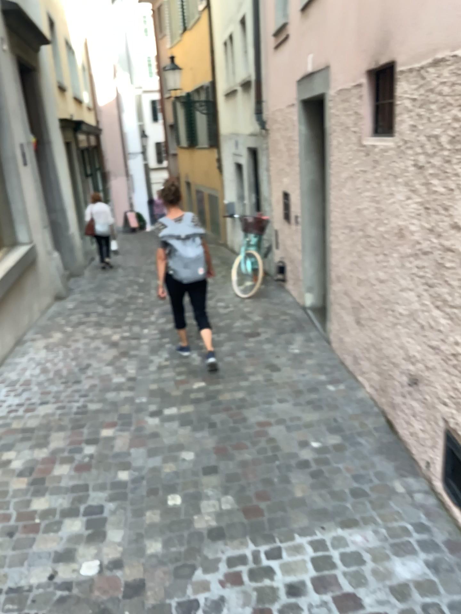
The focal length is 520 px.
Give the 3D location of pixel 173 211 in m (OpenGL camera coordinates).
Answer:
(-0.46, 0.72, -4.20)

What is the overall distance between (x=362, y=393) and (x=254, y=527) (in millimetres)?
1466

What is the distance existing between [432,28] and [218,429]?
7.84 feet

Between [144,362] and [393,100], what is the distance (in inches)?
118

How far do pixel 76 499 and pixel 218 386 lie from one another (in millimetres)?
1532

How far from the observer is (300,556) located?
211 cm

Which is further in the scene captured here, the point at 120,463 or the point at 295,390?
the point at 295,390

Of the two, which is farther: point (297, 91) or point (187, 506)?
point (297, 91)

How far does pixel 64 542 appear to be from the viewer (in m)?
2.30

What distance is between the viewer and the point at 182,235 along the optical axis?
13.8ft

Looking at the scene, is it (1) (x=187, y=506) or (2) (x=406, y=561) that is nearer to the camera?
(2) (x=406, y=561)

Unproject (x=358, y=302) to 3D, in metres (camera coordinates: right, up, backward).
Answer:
(0.84, -0.01, -3.43)

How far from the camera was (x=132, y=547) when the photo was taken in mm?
2252

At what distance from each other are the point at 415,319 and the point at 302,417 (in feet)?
3.70

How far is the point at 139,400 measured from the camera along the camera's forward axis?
3779mm

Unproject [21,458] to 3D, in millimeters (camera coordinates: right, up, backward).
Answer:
(-1201, -913, -3010)

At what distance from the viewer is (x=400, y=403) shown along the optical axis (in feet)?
8.90

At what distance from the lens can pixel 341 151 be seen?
136 inches

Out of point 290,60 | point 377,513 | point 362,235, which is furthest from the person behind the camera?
point 290,60

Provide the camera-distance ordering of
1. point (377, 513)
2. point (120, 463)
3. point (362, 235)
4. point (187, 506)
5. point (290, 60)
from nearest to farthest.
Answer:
point (377, 513), point (187, 506), point (120, 463), point (362, 235), point (290, 60)

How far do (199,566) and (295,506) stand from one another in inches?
21.4

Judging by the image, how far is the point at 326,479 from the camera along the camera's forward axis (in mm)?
2596

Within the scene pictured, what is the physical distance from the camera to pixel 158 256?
13.7 ft
